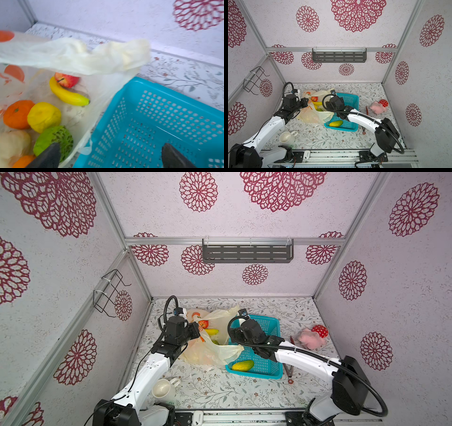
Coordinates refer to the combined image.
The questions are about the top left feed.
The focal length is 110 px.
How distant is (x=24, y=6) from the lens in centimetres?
55.1

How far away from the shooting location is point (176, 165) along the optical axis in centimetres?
7.5

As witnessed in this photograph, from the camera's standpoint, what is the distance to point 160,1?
0.376m

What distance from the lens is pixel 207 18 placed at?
1.204 feet

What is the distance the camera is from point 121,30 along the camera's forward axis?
49.5cm

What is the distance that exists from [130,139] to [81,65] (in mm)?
240

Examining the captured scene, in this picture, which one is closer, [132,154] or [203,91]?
[132,154]

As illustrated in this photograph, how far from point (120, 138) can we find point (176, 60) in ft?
1.184

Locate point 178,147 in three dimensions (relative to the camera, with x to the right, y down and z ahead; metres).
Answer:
(0.164, 0.146, 0.268)

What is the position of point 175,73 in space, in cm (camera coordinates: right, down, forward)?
(23.1, -3.5, 40.1)

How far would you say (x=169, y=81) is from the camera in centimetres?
38.1

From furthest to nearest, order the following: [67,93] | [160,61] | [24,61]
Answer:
[160,61] > [67,93] > [24,61]

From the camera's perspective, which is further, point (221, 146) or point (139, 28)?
point (139, 28)

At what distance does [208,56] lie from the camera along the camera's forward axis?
1.483ft

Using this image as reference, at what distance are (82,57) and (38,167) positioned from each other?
8.1 centimetres

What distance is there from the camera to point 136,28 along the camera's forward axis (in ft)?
1.549

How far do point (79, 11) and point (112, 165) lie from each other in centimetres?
55.5
